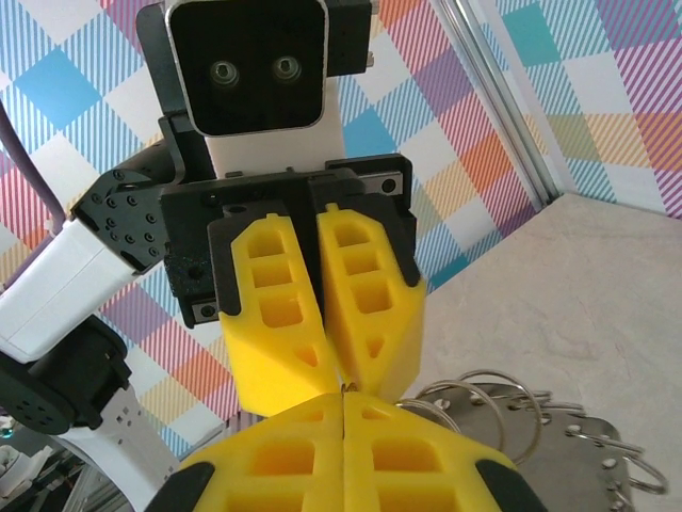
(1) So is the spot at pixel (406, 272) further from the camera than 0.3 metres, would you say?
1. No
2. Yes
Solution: 1
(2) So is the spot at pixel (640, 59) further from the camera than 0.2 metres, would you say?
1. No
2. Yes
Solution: 2
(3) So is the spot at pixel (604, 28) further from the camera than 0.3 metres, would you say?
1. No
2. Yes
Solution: 2
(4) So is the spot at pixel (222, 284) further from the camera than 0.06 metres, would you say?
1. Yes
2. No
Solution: 1
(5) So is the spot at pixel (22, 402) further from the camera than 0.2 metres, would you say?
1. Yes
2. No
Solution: 1
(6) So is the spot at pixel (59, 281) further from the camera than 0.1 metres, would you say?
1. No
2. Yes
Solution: 2
